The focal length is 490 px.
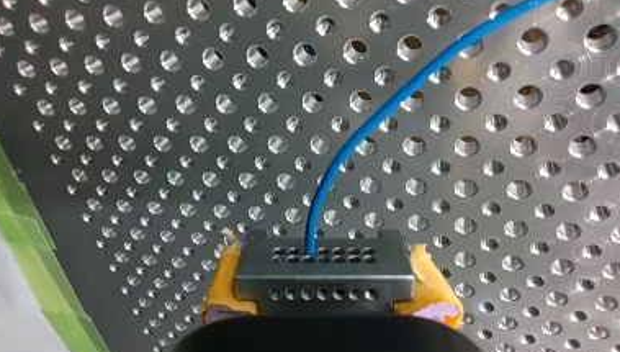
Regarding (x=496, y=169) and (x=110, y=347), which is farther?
(x=110, y=347)

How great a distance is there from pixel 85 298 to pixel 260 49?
23.8cm

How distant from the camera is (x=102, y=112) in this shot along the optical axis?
0.785ft

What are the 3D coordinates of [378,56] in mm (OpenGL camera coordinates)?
(25, 44, -184)

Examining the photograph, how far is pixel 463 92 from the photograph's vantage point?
0.608 feet

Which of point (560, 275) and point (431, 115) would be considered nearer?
point (431, 115)

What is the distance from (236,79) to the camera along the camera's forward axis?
208 millimetres

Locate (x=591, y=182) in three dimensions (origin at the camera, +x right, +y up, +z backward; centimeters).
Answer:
(10.7, -0.3, -18.7)

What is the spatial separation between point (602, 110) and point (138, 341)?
324 mm

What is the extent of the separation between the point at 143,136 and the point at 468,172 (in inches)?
5.97

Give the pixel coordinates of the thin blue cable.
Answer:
[390,107]

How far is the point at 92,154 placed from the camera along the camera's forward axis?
0.846 ft

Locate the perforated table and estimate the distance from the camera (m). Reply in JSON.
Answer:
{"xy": [128, 148], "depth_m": 0.249}

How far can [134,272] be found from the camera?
0.31 m

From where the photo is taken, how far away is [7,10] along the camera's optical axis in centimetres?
22.2

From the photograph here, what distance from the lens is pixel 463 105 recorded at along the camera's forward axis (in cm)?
18.6

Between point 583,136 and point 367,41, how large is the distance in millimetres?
86

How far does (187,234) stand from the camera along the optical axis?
0.27 meters
